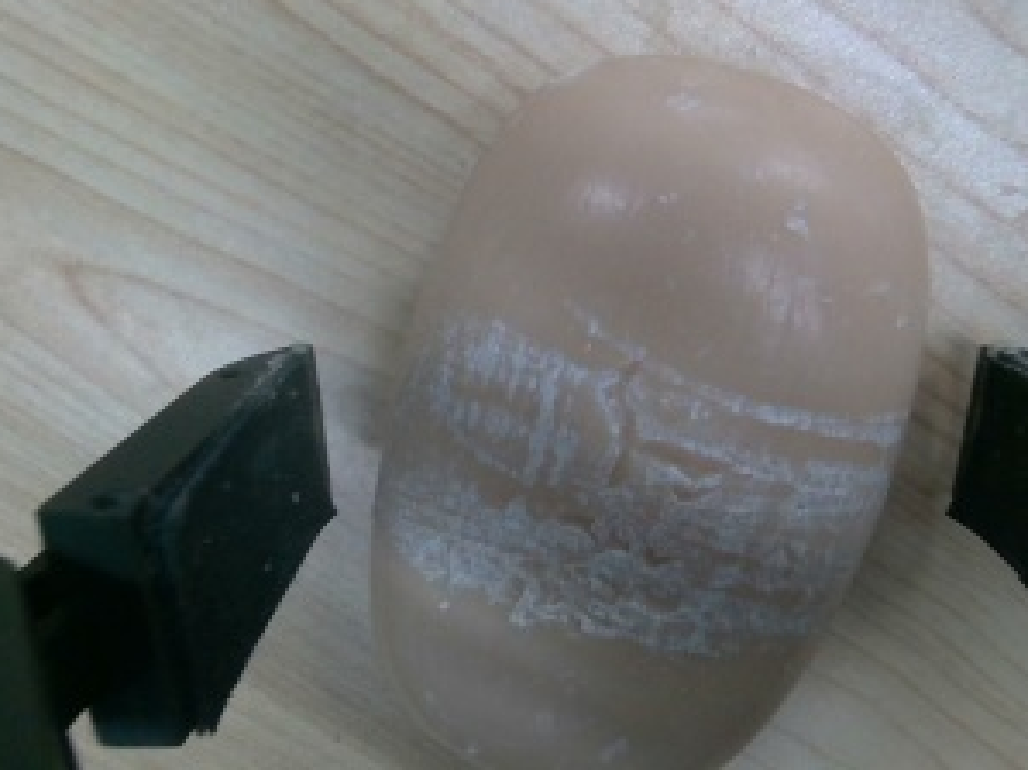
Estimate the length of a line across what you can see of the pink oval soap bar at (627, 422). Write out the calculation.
Actual span ~ 4.9 cm
Edges: (405, 364), (884, 490)
Apparent span = sqrt((884 - 405)**2 + (490 - 364)**2) = 495 px
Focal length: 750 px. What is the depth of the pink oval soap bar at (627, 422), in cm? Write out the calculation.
Depth = focal length * actual span / apparent span = 750 * 4.9 / 495 = 7.4 cm
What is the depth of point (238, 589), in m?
0.072
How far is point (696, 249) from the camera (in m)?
0.067
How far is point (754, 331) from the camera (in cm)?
6.8
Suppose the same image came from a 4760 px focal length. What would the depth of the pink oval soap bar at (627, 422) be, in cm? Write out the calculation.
Depth = focal length * actual span / apparent span = 4760 * 4.9 / 495 = 47.1 cm
